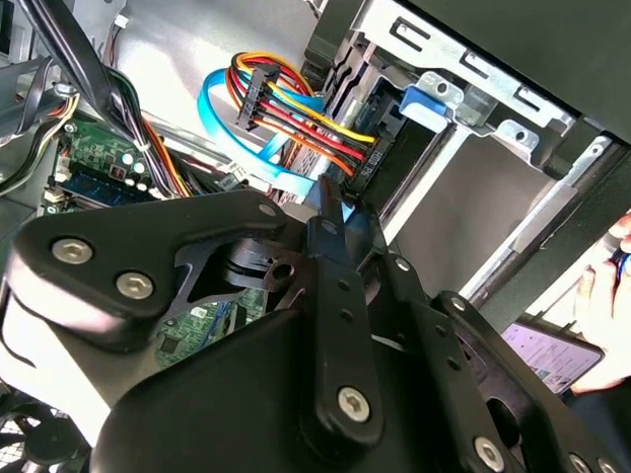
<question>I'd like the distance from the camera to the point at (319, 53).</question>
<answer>4.7 inches.</answer>
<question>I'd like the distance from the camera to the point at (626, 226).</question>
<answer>13.5 inches.</answer>
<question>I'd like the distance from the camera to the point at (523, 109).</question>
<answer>5.2 inches.</answer>
